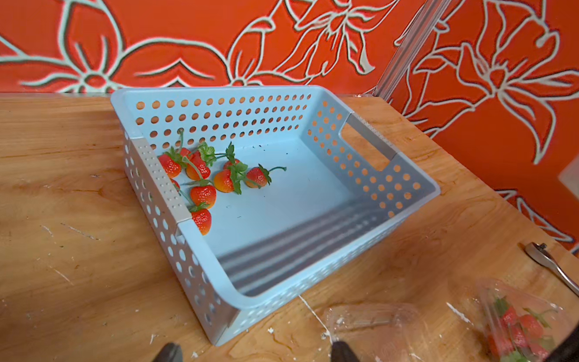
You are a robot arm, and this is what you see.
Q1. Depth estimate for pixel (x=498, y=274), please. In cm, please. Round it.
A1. 43

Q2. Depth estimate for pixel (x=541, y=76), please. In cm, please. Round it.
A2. 62

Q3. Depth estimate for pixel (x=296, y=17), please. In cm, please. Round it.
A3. 51

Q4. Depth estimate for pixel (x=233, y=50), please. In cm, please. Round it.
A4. 47

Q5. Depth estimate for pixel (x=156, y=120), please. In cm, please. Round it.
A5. 28

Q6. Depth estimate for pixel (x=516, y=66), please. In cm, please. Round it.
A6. 64

